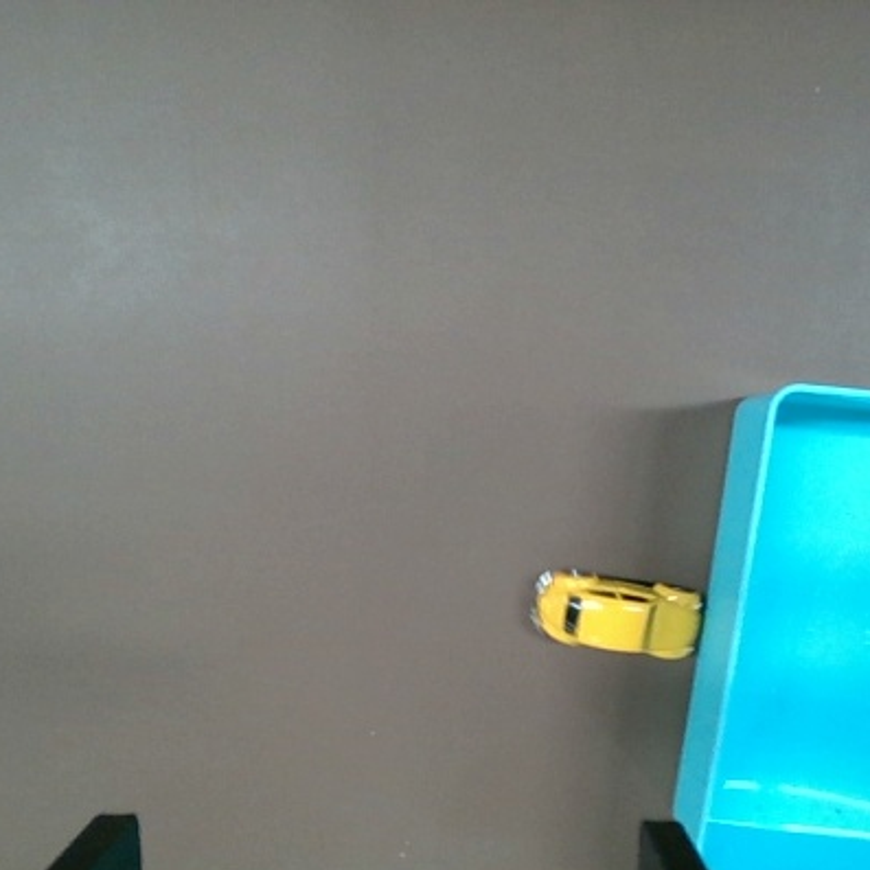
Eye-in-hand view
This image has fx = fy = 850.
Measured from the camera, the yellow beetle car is 0.54 meters away.
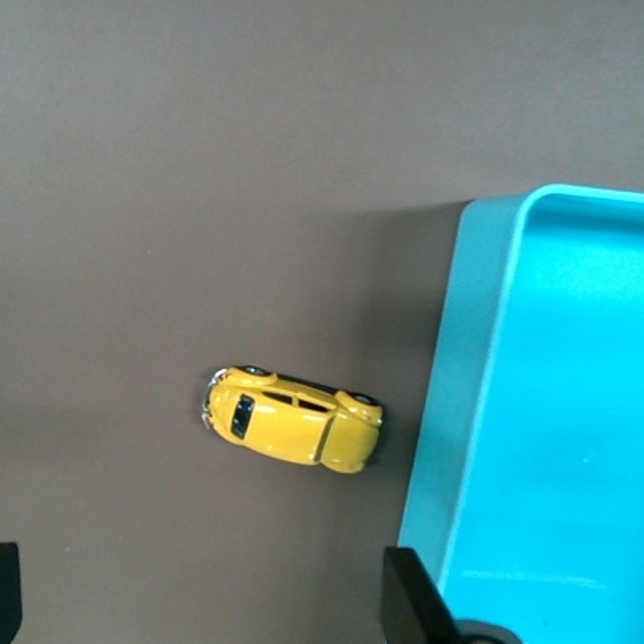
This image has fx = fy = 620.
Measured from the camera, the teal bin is 0.41 meters away.
